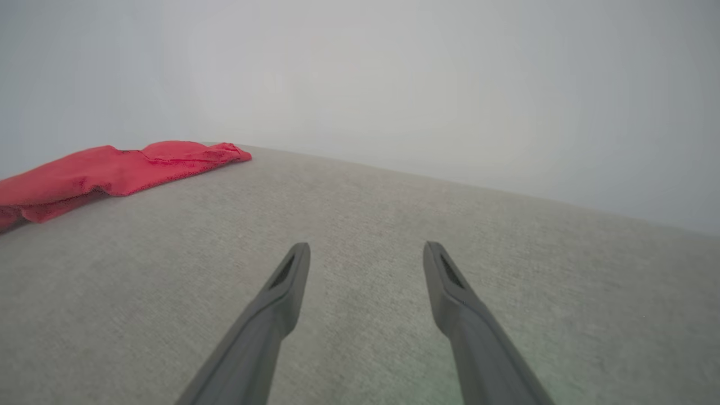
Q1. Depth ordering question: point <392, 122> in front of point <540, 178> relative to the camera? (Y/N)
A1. N

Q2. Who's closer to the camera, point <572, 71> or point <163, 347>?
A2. point <163, 347>

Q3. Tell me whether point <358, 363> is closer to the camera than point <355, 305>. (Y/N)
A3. Y

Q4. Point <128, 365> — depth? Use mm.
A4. 145

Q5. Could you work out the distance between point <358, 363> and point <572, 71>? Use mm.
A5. 414

